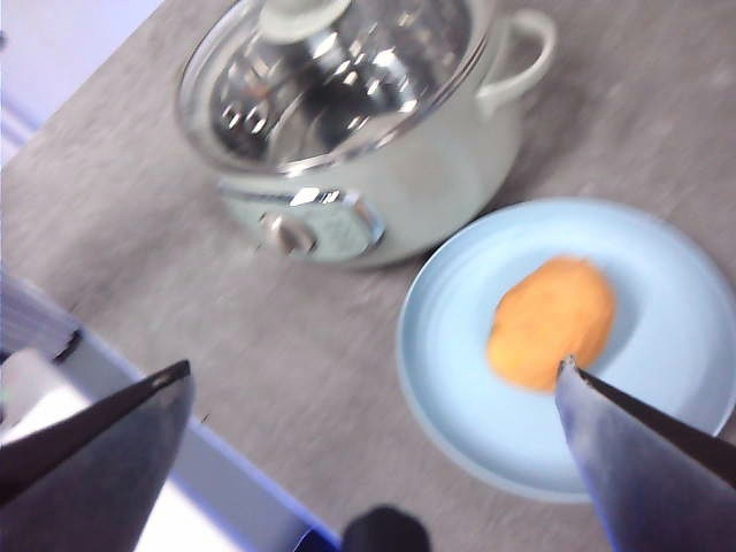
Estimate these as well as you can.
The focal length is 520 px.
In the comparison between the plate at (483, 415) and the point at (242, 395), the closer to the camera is the plate at (483, 415).
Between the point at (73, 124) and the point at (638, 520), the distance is 81.1 centimeters.
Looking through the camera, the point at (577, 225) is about 36.7 centimeters away.
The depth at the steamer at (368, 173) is 31.5 centimeters.
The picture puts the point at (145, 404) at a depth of 10.5 centimeters.
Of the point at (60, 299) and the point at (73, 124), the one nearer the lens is the point at (60, 299).
